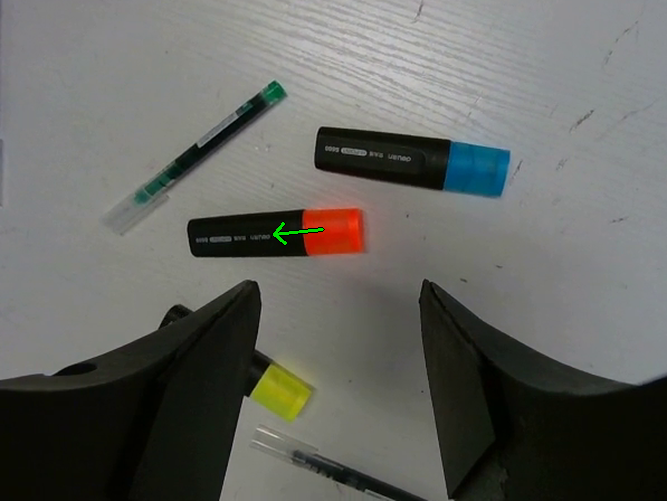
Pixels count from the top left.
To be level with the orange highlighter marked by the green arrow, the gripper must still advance 82 millimeters.
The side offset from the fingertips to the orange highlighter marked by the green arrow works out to 43 millimeters left.
